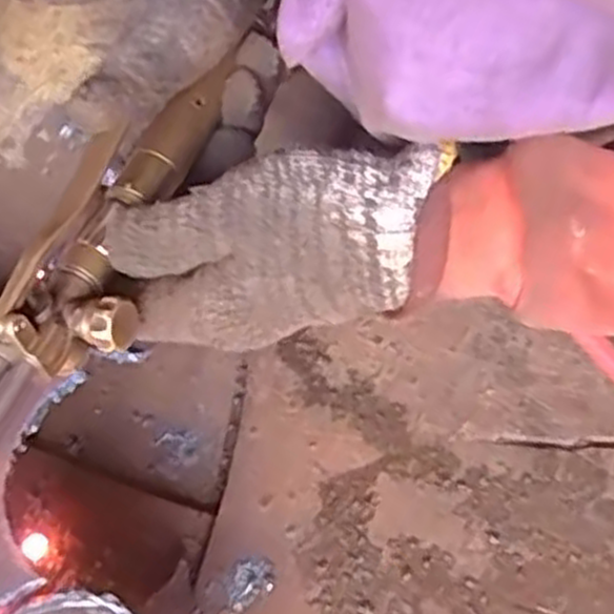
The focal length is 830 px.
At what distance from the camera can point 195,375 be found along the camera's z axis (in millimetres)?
494

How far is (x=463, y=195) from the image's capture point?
311mm

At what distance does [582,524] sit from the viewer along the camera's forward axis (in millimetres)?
445

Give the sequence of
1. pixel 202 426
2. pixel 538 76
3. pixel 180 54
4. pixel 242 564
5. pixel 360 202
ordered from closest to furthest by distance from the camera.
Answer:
pixel 538 76
pixel 360 202
pixel 180 54
pixel 242 564
pixel 202 426

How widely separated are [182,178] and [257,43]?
8.2 cm

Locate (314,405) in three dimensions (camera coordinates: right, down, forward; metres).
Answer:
(0.004, 0.054, 0.476)

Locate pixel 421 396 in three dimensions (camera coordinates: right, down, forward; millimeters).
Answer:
(63, 49, 482)

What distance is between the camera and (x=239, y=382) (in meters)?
0.492

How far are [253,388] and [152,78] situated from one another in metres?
0.198

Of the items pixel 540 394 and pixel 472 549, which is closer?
pixel 472 549

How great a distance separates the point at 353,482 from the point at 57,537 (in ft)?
0.510

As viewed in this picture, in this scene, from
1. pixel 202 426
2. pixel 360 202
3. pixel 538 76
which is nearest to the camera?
pixel 538 76

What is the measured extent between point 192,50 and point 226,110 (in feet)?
0.158

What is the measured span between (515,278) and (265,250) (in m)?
0.095

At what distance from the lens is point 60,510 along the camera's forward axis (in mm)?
433

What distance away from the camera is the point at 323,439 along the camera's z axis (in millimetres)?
465

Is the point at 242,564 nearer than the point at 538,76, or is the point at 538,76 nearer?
the point at 538,76

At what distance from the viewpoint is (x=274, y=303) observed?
318 mm

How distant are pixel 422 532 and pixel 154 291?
0.648 ft

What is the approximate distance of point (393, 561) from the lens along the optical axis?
0.431 metres

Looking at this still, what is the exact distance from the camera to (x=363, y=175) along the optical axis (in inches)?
12.30

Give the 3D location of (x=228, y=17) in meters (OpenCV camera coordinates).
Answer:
(-0.036, -0.134, 0.371)

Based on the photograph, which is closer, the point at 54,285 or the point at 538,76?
the point at 538,76
